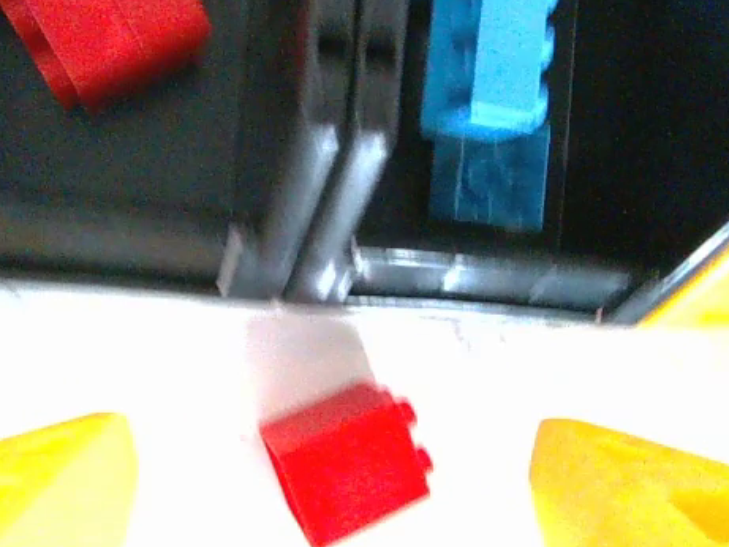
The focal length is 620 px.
Prompt: Does the black bin at column 30, row 211 come after or before the image centre in a left-to-right scan?
Response: before

Prompt: If the black bin at column 30, row 211 were shoved to the left across the picture, would it head toward the edge or the middle?
Response: the edge

